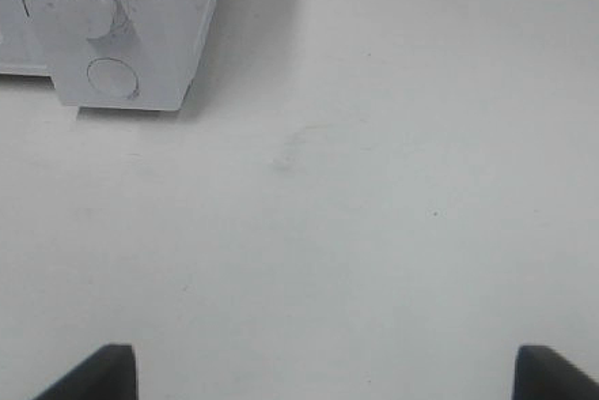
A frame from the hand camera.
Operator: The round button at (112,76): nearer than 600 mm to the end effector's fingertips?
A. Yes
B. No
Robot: A. Yes
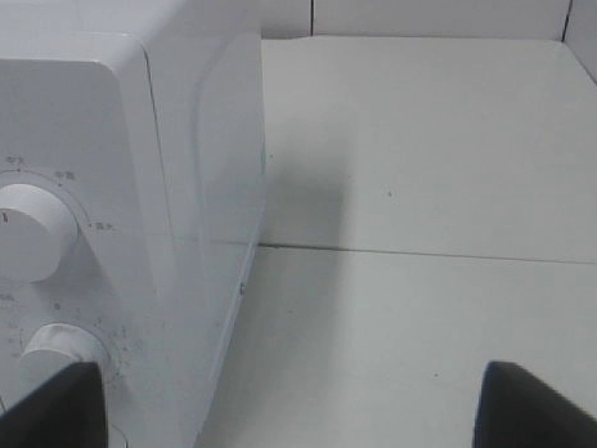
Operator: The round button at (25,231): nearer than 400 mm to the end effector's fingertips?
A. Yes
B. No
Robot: A. Yes
